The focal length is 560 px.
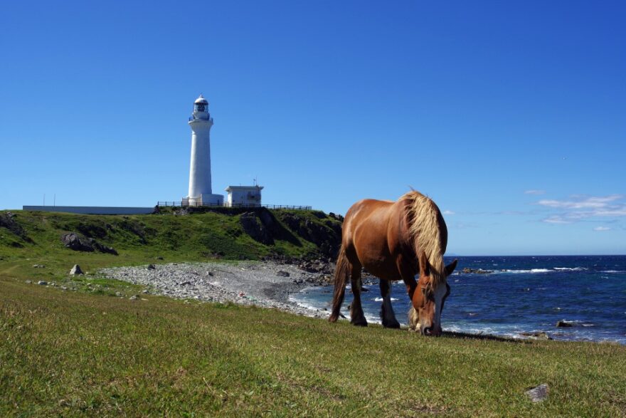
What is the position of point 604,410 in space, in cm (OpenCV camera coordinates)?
(363, 251, 692)

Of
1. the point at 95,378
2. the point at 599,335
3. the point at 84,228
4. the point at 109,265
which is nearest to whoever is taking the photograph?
the point at 95,378

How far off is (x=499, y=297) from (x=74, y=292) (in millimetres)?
41419

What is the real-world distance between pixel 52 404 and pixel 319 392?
123 inches

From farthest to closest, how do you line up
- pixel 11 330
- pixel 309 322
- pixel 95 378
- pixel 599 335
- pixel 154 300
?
pixel 599 335, pixel 154 300, pixel 309 322, pixel 11 330, pixel 95 378

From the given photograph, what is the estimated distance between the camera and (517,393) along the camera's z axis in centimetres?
766

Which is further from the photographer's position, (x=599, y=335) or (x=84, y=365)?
(x=599, y=335)

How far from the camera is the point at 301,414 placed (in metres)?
6.22

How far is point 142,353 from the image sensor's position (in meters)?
8.23

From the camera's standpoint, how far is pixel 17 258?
43375 millimetres

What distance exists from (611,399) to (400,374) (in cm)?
285

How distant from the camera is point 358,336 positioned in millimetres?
12297

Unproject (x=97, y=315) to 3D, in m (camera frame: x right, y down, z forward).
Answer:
(-4.95, 2.44, 12.77)

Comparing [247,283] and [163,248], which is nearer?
[247,283]

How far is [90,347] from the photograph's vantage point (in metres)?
8.45

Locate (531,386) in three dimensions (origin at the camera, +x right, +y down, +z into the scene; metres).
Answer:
(3.14, 2.55, 7.99)

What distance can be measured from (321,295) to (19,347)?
44.4 m

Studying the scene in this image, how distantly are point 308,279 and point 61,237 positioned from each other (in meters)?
28.8

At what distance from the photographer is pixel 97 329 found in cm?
1026

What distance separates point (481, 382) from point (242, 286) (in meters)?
43.0

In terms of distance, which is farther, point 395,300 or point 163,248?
point 163,248

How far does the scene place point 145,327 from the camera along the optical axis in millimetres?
10875

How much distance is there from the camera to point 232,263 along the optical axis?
72438 millimetres
